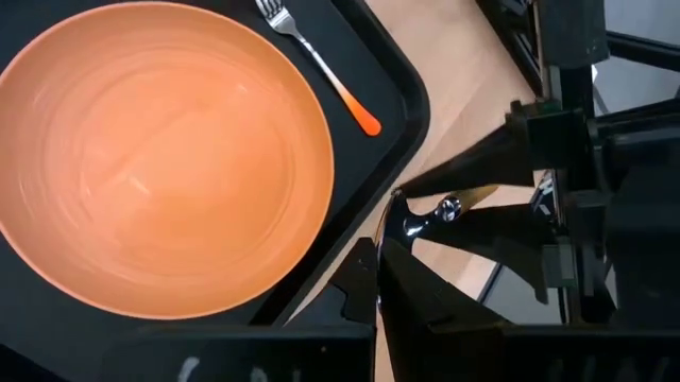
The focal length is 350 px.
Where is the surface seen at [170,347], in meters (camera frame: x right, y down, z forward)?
(-0.018, 0.016, 0.035)

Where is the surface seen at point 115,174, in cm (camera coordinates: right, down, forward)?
(-18.0, -1.6, 26.9)

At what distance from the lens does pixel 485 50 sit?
0.483 meters

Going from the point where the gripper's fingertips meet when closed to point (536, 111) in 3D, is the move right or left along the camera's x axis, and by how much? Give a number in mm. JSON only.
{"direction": "right", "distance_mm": 69}

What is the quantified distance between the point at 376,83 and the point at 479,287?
301mm

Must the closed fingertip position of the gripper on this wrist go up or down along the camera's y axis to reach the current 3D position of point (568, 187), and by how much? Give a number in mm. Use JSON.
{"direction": "up", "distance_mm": 22}

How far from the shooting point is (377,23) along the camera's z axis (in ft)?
1.237

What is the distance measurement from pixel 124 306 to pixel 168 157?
12.0cm

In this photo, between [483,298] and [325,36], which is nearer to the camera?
[325,36]

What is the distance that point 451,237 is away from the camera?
0.582 ft

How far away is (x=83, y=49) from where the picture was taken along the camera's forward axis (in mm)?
248

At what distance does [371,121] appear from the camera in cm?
38.5

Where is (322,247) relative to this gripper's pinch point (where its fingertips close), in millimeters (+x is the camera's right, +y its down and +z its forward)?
(-31, 35, 238)

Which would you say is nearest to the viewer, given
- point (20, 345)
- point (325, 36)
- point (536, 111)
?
point (536, 111)

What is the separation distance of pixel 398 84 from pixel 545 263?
0.982 feet

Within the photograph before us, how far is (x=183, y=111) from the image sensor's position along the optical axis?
0.966 feet

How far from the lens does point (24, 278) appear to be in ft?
0.807

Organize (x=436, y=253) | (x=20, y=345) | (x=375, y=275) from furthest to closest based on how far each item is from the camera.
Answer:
(x=436, y=253), (x=20, y=345), (x=375, y=275)

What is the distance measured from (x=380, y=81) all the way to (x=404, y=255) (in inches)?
13.55

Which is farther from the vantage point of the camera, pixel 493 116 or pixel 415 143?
pixel 493 116

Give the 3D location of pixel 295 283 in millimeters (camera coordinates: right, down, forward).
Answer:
(-45, 86, 329)

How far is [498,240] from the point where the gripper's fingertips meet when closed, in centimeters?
8.9

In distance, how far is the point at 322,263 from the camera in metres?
0.336

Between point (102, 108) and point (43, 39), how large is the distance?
54 mm

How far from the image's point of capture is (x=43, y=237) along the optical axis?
23.5cm

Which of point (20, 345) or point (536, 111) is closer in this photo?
point (536, 111)

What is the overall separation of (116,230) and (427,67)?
379mm
